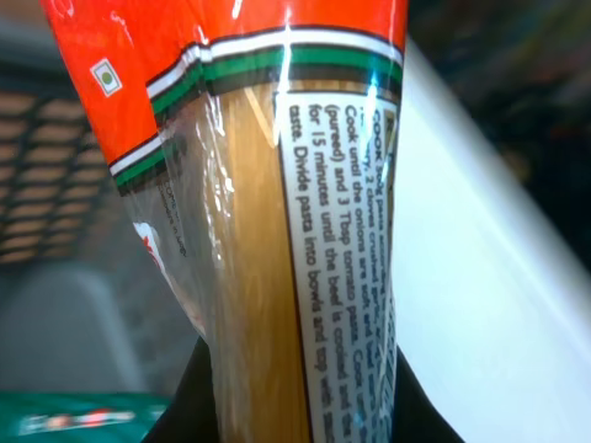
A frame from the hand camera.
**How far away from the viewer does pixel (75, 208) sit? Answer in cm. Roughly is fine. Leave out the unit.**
37

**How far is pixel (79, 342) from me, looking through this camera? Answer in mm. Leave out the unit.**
408

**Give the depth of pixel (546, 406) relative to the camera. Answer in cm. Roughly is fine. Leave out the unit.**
33

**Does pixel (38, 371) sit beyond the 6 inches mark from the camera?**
yes

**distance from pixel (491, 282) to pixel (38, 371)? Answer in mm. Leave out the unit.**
423

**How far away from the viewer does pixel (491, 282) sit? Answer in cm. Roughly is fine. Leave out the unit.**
35

